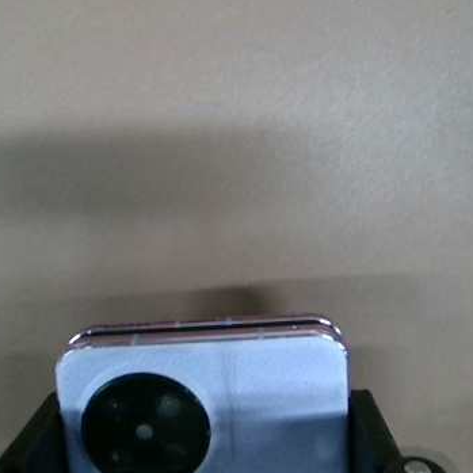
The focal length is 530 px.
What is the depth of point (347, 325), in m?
0.18
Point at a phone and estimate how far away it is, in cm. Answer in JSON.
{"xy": [203, 424], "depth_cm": 12.8}
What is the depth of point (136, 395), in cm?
12.6
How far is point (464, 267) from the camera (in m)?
0.18
